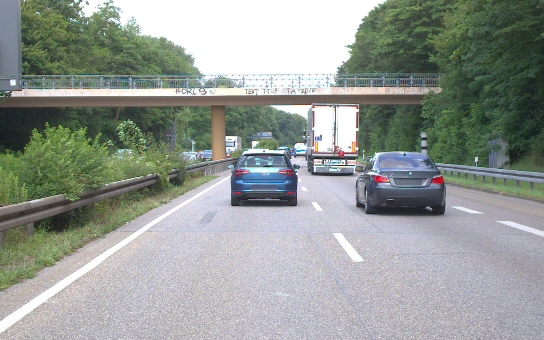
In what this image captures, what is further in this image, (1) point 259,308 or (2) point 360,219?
(2) point 360,219

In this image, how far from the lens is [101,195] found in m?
21.0

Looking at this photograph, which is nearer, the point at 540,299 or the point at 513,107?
the point at 540,299

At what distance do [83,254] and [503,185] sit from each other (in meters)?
26.3

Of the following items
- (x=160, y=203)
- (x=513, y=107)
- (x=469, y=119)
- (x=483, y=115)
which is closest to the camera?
(x=160, y=203)

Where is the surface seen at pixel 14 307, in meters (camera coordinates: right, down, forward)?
(-2.44, 1.29, 10.37)

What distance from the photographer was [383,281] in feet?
41.8

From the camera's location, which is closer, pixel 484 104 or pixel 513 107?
pixel 513 107

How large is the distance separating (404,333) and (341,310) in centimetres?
138

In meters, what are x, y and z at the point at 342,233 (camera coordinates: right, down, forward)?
(1.26, 1.13, 19.71)

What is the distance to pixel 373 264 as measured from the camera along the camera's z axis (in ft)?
47.6

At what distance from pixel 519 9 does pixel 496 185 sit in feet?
25.3

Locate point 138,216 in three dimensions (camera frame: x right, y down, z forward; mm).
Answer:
(-2783, 976, 22909)

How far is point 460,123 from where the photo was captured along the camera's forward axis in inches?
2588

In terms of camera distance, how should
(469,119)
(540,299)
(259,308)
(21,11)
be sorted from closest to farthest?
1. (259,308)
2. (540,299)
3. (21,11)
4. (469,119)

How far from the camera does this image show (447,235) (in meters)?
19.7

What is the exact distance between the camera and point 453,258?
15632 millimetres

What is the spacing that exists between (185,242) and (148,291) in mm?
5974

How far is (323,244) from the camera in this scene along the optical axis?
17505 mm

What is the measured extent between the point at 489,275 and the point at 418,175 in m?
10.1

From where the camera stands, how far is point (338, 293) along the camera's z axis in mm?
11637

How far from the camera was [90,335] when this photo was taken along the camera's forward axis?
29.0ft

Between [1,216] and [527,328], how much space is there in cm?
655
